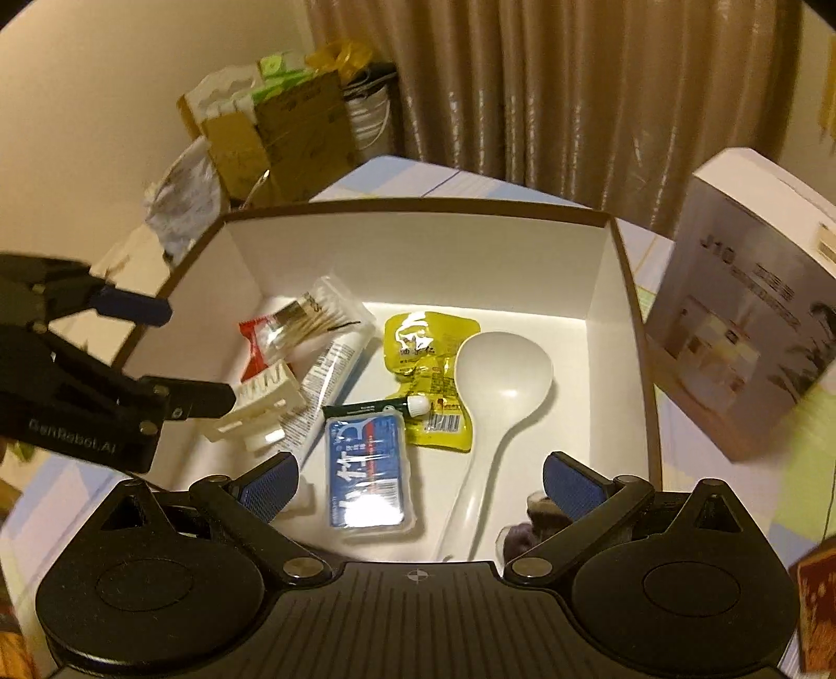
Operator: Is the blue case at <367, 446> small enough across to fit between gripper fingers set to 90 millimeters? (yes/no)
Robot: Yes.
Operator: If you use the box at <741, 324> as a reference, is the blue case at <367, 446> on the left or the right in the photo?
Robot: Left.
Operator: Which direction on screen, down or up, brings the blue case at <367, 446> to the box at <741, 324>?
Robot: Up.
